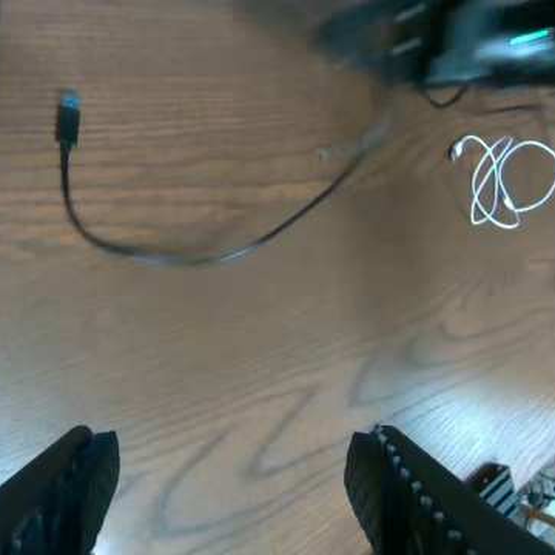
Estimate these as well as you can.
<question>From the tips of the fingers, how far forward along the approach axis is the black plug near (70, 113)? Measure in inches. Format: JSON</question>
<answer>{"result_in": 12.8}</answer>
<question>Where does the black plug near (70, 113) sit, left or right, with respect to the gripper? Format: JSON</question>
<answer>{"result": "left"}</answer>
